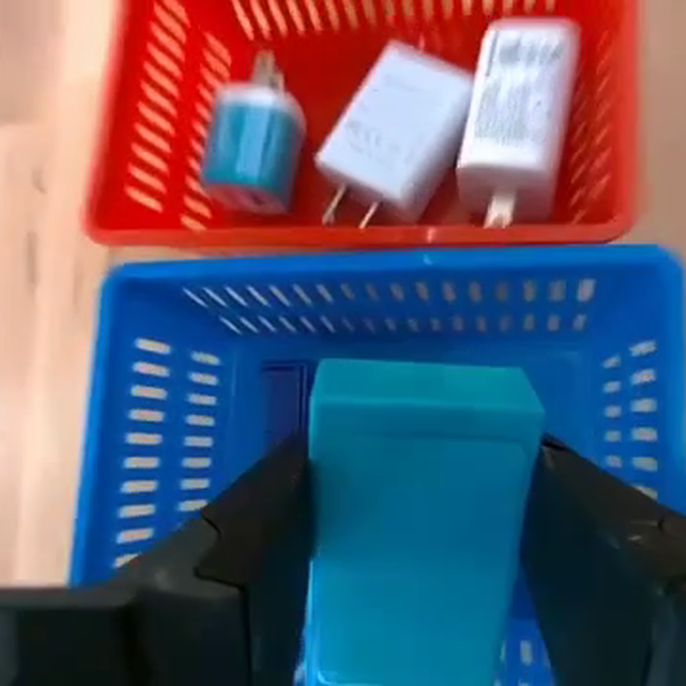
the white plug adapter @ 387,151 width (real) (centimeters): 4
